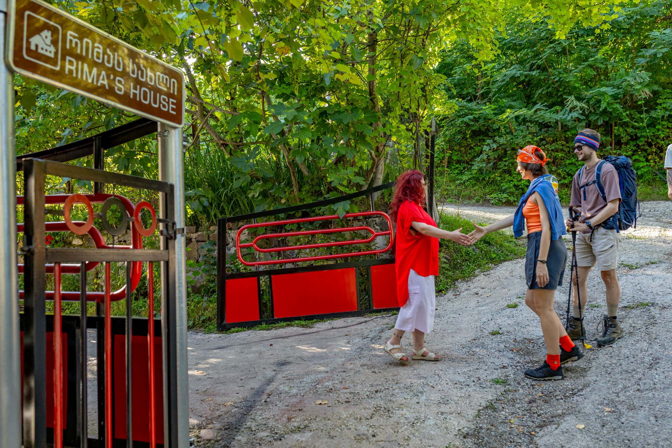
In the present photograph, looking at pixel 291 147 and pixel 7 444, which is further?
pixel 291 147

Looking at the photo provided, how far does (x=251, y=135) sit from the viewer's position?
6055 mm

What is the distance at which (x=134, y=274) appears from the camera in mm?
2568

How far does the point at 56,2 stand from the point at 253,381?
159 inches

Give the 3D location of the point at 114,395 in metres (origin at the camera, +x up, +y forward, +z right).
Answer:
(-0.92, 2.52, -1.20)

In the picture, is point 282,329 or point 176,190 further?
point 282,329

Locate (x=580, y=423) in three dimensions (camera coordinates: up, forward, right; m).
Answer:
(-1.22, 2.84, 1.49)

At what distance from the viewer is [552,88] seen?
14.2 m

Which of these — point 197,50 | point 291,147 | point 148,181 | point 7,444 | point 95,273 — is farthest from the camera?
point 95,273

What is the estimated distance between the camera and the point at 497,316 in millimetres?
5371

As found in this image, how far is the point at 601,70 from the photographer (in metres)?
14.3

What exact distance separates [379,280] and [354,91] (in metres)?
2.55

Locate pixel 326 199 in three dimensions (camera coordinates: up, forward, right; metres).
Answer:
(0.32, 6.18, -0.13)

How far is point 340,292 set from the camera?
5.81 m

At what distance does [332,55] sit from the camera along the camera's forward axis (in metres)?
4.11

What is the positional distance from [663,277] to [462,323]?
8.70ft

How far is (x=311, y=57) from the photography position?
5797 millimetres

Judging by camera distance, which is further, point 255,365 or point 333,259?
point 333,259

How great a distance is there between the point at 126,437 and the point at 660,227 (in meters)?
9.98

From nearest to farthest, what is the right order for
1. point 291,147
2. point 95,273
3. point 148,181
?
1. point 148,181
2. point 291,147
3. point 95,273

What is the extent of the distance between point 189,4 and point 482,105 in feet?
41.3

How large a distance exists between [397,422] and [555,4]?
5298mm

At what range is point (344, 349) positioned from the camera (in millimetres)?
4883
